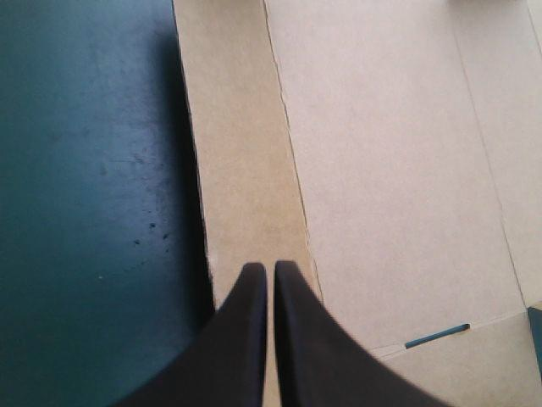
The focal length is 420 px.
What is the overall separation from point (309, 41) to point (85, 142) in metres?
0.19

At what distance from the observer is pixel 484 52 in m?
0.40

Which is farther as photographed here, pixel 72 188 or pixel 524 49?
pixel 524 49

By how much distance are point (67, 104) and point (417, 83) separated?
27.4 cm

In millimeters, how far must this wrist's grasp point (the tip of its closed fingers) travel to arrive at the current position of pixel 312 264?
179

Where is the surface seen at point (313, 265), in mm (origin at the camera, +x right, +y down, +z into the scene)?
(32, 59, 296)

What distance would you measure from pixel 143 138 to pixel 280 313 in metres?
0.21

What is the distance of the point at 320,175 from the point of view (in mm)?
312

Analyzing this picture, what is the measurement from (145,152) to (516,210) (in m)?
0.31

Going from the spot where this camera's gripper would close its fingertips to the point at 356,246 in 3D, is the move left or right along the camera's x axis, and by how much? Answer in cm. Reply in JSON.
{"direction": "right", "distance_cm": 6.4}

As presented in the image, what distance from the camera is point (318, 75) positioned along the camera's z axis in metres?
0.33

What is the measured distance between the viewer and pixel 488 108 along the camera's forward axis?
38.2 centimetres

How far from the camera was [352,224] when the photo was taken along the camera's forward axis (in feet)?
1.02

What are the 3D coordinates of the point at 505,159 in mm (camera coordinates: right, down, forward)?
(210, -20, 375)

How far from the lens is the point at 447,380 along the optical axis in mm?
312

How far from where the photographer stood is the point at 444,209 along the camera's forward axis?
34.3cm

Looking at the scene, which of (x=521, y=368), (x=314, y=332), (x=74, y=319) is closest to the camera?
(x=314, y=332)

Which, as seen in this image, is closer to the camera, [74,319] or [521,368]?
[74,319]

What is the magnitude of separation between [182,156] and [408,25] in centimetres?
23.7

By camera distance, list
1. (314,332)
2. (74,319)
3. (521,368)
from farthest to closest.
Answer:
1. (521,368)
2. (74,319)
3. (314,332)

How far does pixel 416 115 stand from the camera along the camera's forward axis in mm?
354

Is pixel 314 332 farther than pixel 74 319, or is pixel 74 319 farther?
pixel 74 319

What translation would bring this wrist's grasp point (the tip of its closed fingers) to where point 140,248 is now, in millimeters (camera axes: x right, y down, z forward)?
(-80, 9, 140)

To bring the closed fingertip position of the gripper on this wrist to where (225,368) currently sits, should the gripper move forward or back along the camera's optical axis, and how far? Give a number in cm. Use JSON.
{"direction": "back", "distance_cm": 5.2}

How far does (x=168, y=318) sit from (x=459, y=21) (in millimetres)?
361

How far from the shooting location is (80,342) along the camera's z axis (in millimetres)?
239

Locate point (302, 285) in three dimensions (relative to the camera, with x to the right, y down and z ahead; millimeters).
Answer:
(8, 25, 101)
